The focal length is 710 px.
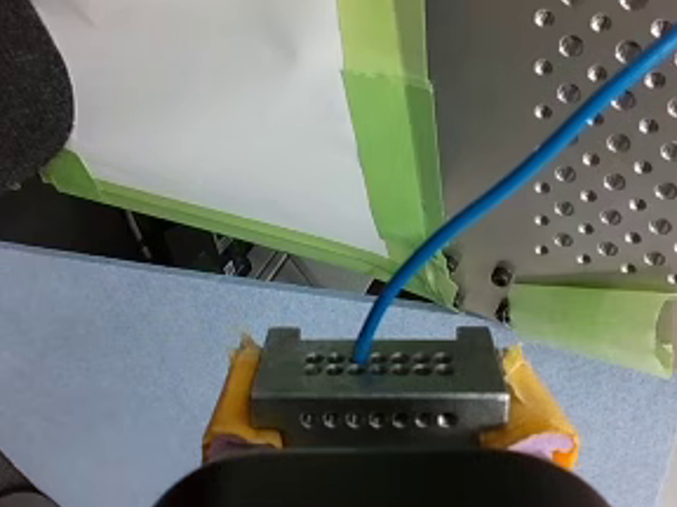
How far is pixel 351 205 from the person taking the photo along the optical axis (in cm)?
39.0

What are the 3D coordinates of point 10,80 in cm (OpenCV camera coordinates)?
(-20.6, -10.8, 45.9)

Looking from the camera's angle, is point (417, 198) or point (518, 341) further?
point (518, 341)

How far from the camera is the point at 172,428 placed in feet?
1.984

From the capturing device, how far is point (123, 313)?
51.5 centimetres

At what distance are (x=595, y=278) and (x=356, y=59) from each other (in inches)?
6.01

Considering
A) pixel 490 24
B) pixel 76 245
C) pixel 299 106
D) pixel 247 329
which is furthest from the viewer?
pixel 76 245

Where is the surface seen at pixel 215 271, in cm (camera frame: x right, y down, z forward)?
(-16.9, 2.4, 97.5)

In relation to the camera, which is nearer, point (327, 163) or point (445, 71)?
point (445, 71)

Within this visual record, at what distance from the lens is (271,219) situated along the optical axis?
0.444 m

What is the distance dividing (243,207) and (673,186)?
10.07 inches

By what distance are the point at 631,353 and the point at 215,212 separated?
0.890 ft

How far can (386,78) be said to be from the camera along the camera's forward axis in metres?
0.309

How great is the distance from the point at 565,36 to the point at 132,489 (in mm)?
639

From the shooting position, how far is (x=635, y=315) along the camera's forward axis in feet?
1.071

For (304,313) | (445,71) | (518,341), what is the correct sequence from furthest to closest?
1. (304,313)
2. (518,341)
3. (445,71)

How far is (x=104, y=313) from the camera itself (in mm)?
523

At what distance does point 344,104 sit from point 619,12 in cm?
13.1

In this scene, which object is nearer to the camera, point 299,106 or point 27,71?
point 299,106

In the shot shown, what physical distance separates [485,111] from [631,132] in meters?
0.059

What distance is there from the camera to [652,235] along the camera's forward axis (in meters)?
0.301

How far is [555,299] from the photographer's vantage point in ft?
1.165

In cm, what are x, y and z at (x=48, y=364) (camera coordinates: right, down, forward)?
(-24.2, 9.4, 60.0)
